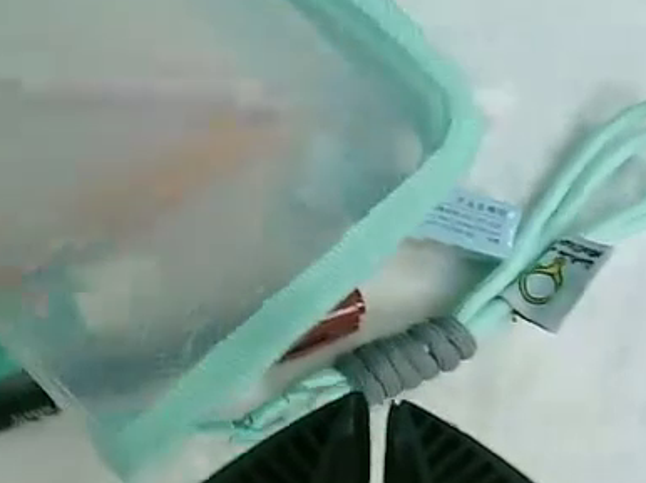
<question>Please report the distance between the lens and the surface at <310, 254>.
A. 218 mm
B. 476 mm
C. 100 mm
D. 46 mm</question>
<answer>A. 218 mm</answer>
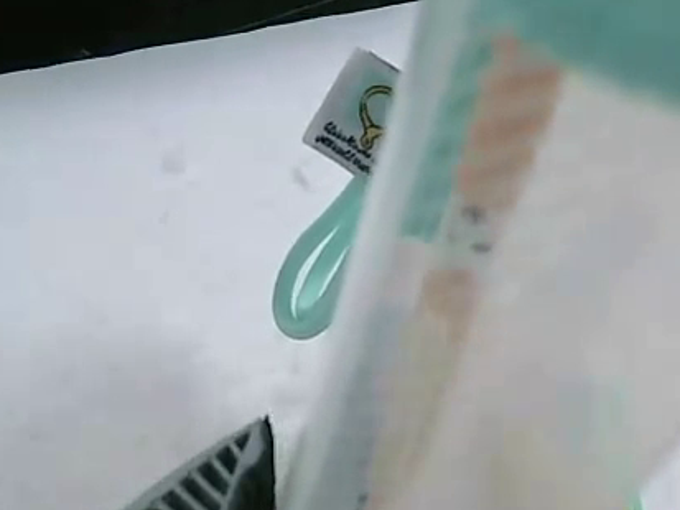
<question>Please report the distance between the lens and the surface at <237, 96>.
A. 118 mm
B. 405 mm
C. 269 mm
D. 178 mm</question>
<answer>B. 405 mm</answer>
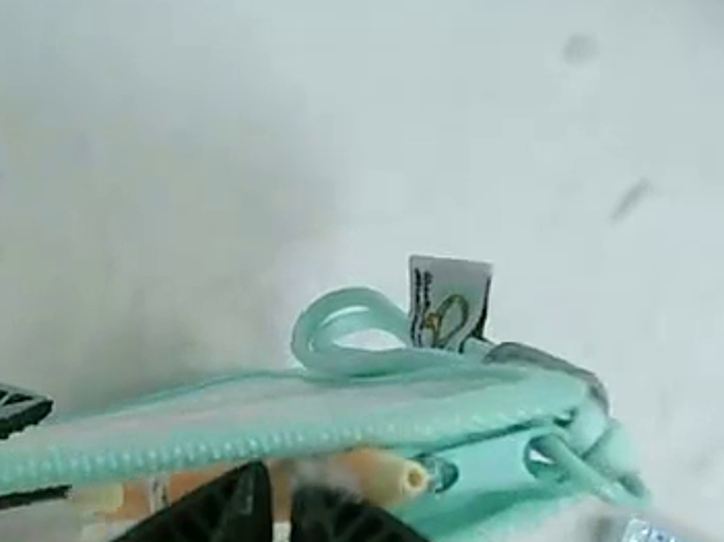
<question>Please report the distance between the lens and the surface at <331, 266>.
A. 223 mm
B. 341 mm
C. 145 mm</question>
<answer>B. 341 mm</answer>
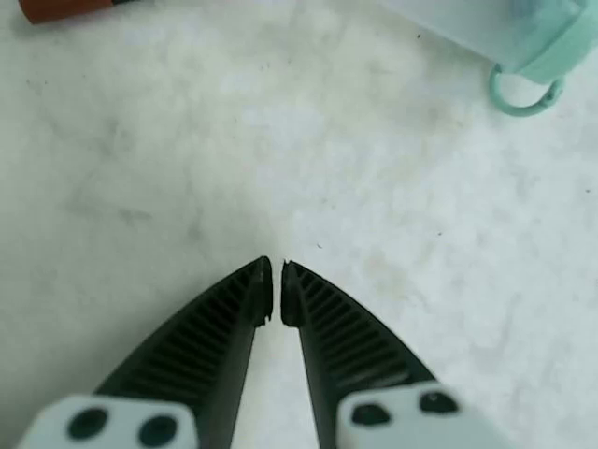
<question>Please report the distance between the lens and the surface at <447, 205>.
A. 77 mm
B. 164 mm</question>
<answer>B. 164 mm</answer>
